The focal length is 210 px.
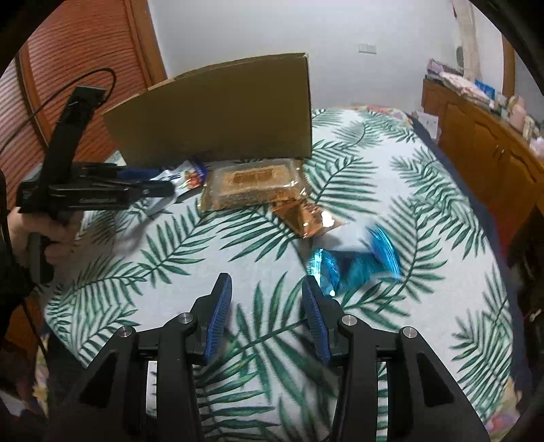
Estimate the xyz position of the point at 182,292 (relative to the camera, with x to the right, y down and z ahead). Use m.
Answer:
(-0.063, 0.051, 0.145)

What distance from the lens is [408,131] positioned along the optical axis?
11.11 inches

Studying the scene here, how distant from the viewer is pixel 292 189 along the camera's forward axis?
181 mm

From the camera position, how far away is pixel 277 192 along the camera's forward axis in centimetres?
18.4

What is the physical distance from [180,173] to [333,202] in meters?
0.181

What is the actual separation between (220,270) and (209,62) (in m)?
2.177

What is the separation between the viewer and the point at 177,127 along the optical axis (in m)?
0.233

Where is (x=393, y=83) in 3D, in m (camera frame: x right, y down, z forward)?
(1.199, -1.334, 1.362)

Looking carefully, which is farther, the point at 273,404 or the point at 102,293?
the point at 102,293

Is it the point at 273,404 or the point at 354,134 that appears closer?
the point at 273,404

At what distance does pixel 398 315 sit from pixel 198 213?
7.71 inches

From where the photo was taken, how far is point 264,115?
0.689 feet

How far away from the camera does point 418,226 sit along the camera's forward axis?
0.154 meters

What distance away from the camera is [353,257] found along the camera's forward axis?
13.9 centimetres

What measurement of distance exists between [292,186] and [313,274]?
82 millimetres

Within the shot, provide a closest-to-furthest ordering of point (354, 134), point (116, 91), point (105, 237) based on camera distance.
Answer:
point (105, 237) → point (354, 134) → point (116, 91)

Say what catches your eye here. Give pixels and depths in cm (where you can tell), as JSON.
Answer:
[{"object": "slatted wooden door", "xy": [85, 68]}, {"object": "pouch", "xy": [184, 179], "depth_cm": 23.0}, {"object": "box", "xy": [221, 112], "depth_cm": 21.2}, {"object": "wooden cabinet", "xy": [483, 146]}, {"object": "cake pack", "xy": [253, 185], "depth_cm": 19.1}, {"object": "blurred blue wrapper", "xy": [357, 262], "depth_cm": 13.6}]

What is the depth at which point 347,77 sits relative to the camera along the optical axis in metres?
1.463
